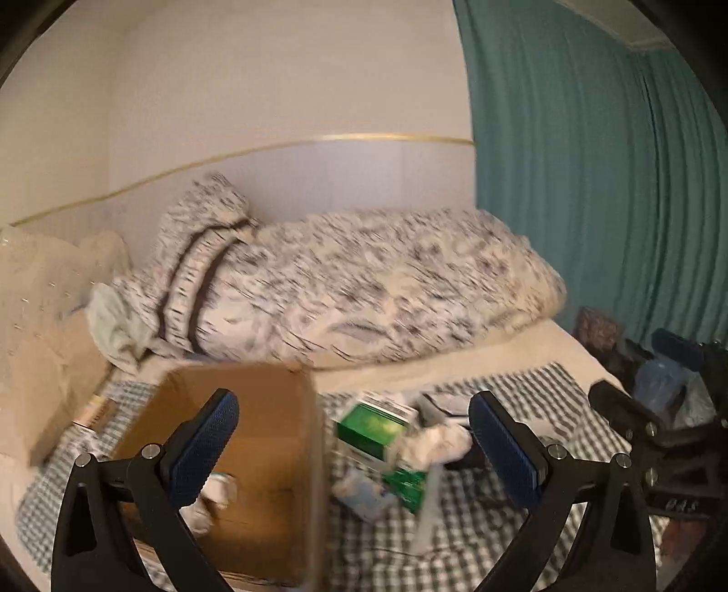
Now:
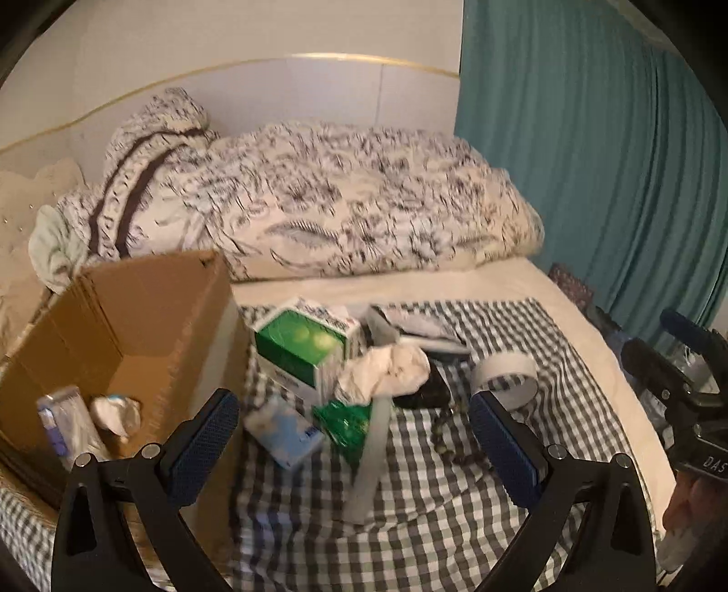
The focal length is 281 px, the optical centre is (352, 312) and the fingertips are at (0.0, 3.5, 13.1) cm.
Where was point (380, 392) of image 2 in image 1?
[434, 461]
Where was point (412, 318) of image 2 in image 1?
[455, 400]
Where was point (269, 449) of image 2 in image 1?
[351, 506]
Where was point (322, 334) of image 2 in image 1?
[388, 422]
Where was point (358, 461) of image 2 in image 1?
[419, 511]
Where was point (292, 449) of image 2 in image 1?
[369, 506]
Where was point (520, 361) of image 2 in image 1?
[544, 424]
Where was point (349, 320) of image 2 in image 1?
[406, 408]
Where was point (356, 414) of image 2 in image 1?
[417, 478]
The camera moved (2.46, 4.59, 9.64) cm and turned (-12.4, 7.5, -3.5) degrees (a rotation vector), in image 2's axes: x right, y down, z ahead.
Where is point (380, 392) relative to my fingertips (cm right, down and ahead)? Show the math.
Match in image 1: (434, 461)
Lens distortion: too large to triangulate
Depth by eye ≈ 26.8 cm
Right of the camera ≈ 2.7 cm
Down from the camera ≈ 7.9 cm
Offset = (right, down, depth) - fingertips = (2.7, 7.9, 26.8) - (0.0, 3.5, 13.1) = (2.7, 4.4, 13.7) cm
Would closing now pinch that exact spot? no
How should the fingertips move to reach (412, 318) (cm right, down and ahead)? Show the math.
Match in image 1: (455, 400)
Lens distortion: too large to triangulate
Depth by eye ≈ 33.0 cm
Right of the camera = (x - centre x) * depth / focal length = (412 - 352) * 33.0 / 281 = 7.0 cm
Down from the camera = (y - centre y) * depth / focal length = (318 - 312) * 33.0 / 281 = 0.7 cm
Offset = (right, down, depth) - fingertips = (7.0, 0.7, 33.0) - (0.0, 3.5, 13.1) = (7.0, -2.8, 19.9) cm
Would closing now pinch that exact spot? no
